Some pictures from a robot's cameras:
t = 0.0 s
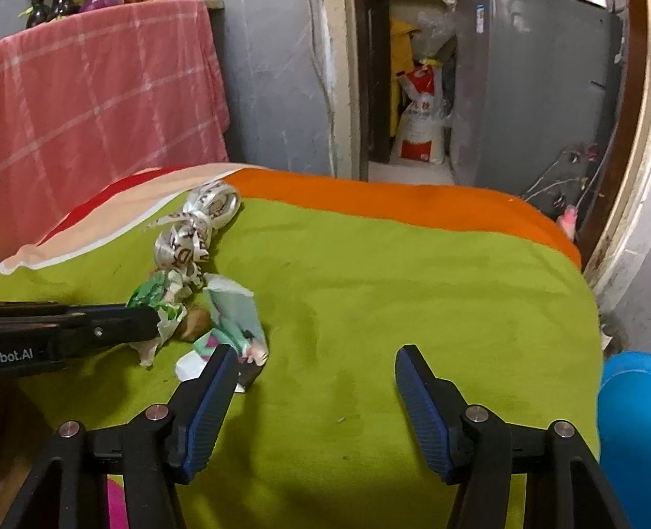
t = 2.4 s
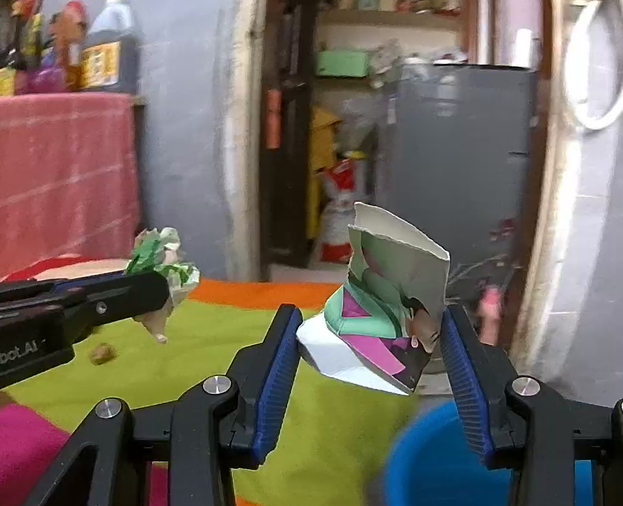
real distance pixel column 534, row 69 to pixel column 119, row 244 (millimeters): 1246
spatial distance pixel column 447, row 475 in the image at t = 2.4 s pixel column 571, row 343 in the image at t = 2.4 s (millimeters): 668
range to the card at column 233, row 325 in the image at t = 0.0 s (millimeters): 153
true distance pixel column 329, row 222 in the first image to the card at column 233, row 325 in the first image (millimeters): 103
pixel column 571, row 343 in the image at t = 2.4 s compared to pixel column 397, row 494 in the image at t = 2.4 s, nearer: pixel column 397, row 494 in the image at t = 2.4 s
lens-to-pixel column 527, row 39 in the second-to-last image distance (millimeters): 597
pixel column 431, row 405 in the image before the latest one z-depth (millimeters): 80
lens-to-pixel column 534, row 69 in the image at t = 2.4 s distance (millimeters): 928
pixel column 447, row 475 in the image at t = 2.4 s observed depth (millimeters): 373
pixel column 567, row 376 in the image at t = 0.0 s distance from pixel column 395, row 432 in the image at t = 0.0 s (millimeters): 84
